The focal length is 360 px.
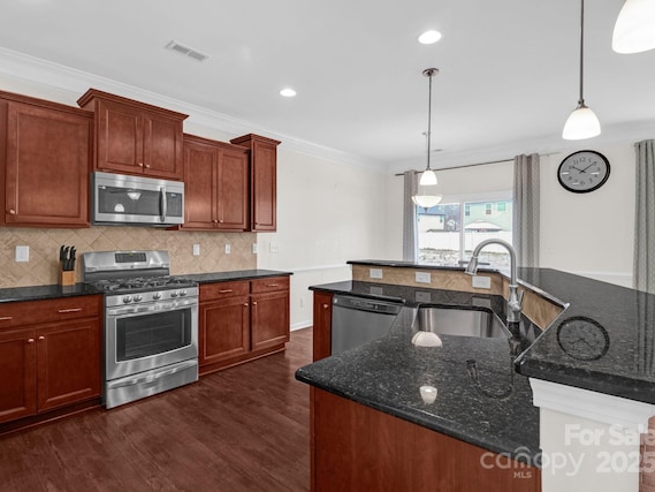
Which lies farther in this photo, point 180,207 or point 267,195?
point 267,195

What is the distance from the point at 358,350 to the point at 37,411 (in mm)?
2563

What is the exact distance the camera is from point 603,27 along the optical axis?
99.9 inches

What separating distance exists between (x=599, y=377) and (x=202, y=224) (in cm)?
372

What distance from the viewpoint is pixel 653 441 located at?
90 centimetres

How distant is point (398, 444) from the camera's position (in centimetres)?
97

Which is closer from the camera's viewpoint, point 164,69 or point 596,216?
point 164,69

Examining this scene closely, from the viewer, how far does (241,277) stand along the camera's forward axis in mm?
3802

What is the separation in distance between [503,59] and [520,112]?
4.94 feet

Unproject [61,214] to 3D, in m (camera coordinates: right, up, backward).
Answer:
(-2.16, 0.25, -2.85)

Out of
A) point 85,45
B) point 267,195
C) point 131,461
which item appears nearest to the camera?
point 131,461

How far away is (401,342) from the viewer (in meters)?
1.53

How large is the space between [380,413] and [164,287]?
2625mm

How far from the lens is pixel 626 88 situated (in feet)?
11.7

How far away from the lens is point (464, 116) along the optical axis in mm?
4388

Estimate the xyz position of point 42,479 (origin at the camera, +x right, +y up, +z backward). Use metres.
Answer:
(-1.60, -1.31, -1.96)

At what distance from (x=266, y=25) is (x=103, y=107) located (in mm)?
1576

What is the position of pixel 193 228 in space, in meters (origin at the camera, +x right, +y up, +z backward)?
(-1.42, 0.18, -3.78)

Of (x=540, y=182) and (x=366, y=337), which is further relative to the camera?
(x=540, y=182)

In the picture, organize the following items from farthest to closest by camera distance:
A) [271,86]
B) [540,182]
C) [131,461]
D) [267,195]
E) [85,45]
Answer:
[540,182] > [267,195] > [271,86] > [85,45] > [131,461]

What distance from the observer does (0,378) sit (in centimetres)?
235

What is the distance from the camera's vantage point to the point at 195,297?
3.34m

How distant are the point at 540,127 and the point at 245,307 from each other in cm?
438
